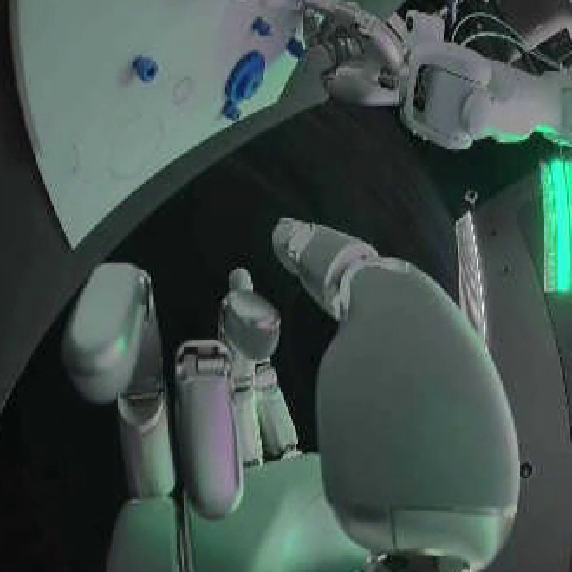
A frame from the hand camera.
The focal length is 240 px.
Would the spot at pixel (155, 184) be more than 170 mm from the camera in this shot?
=> yes
What's the distance from my viewpoint to the spot at pixel (196, 175) (mm)? A rough figure will do.
=> 370
Tell me the distance from the viewpoint to the spot at pixel (113, 165). Report lengths in mm. A rough figure will do.
=> 171
Estimate the real-world distance between the spot at pixel (195, 165) and the spot at pixel (113, 165). Report lengths in mm. A rough figure will do.
=> 190
Under 300 mm from the camera, the spot at pixel (151, 106)?
=> yes
Is the spot at pixel (195, 165) at less than 200 mm from the camera?
=> no
Camera-to-spot at pixel (203, 156) range (mm)? A rough figure will do.
=> 357
How far back from the lens is the spot at pixel (108, 163) (mm)? A rough figure will do.
=> 163
